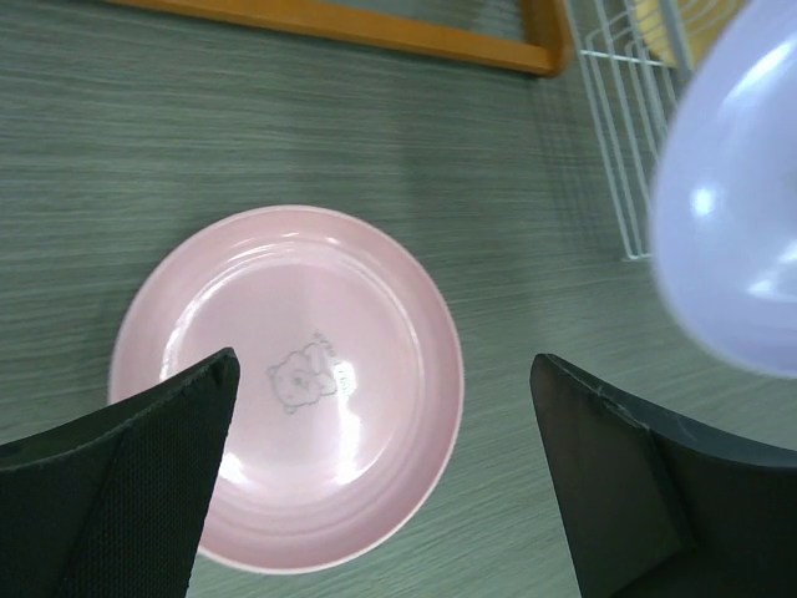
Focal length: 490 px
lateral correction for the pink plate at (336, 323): left
